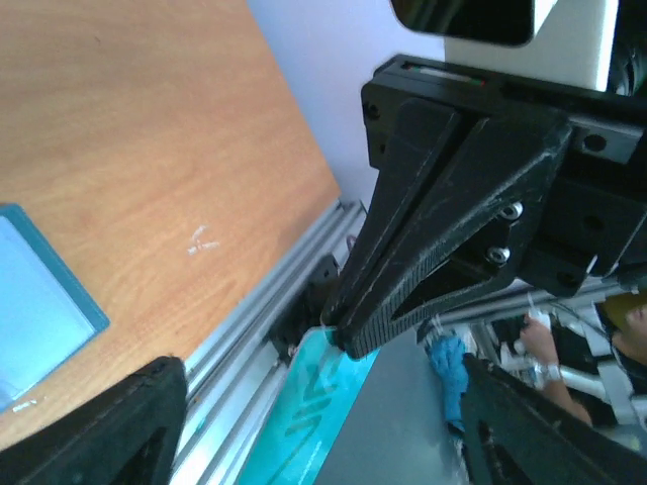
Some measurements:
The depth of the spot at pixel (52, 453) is 5.6 cm.
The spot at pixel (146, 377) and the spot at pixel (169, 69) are 43.7 cm apart.
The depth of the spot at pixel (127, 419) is 7.2 cm.
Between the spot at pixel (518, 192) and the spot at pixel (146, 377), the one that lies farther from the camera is the spot at pixel (518, 192).
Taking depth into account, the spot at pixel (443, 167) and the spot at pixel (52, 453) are 11.2 cm apart.
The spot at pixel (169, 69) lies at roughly 43.7 cm from the camera.
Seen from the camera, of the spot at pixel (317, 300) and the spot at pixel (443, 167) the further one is the spot at pixel (317, 300).
